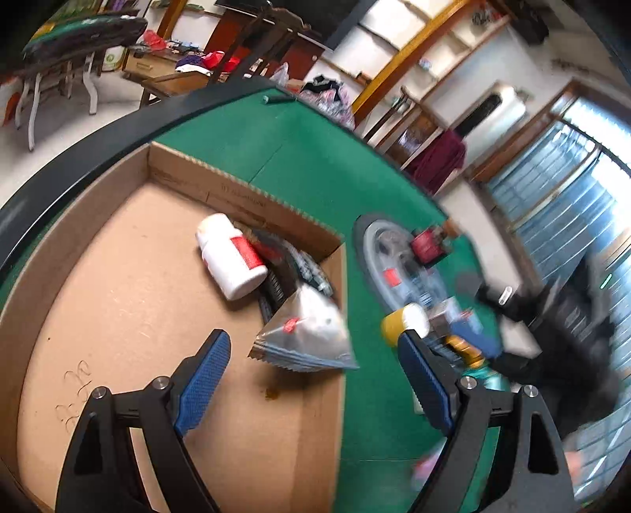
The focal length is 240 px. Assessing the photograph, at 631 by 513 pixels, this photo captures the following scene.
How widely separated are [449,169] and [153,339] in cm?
142.2

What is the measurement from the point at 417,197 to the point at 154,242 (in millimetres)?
634

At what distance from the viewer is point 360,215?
35.5 centimetres

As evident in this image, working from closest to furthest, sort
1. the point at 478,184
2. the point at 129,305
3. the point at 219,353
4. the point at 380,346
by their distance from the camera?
1. the point at 219,353
2. the point at 129,305
3. the point at 380,346
4. the point at 478,184

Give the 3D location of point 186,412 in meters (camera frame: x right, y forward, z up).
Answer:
(-0.042, 0.060, -0.048)

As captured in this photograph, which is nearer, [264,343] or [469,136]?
[264,343]

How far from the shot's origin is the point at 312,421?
0.143 metres

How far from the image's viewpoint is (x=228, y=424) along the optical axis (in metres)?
0.120

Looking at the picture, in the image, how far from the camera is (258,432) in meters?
0.128

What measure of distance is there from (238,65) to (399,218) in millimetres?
919

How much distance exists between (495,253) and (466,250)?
950 millimetres

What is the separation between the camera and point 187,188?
181mm

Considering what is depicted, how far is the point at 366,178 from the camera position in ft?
1.498

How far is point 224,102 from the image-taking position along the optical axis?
0.321 metres

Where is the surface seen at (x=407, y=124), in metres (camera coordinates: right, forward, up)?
(0.528, 1.143, 0.806)

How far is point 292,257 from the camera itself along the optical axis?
16.5 centimetres

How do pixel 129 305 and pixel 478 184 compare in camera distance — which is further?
pixel 478 184
